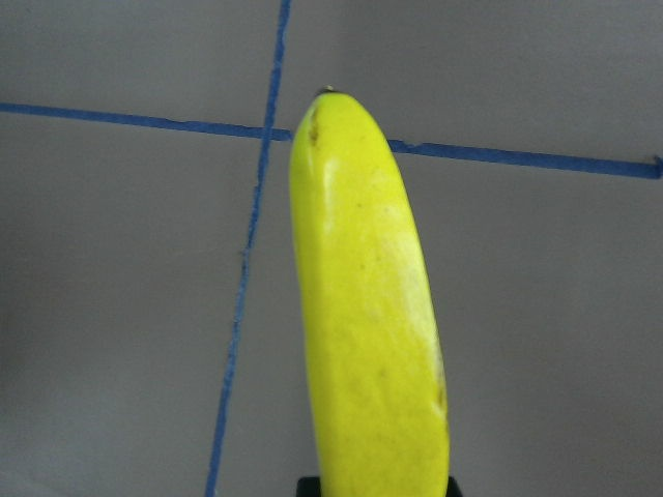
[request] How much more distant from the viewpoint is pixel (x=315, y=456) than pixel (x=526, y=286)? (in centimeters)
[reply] 5.4cm
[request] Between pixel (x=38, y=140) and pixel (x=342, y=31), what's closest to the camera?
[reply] pixel (x=342, y=31)
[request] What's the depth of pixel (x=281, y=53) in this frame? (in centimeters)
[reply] 42.7cm
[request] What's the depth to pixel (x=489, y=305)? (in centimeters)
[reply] 36.3cm
